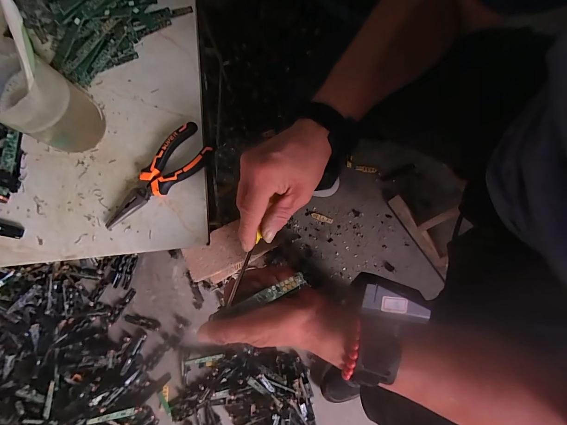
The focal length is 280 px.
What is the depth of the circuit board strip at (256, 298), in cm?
25.6
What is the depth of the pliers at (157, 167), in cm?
33.5
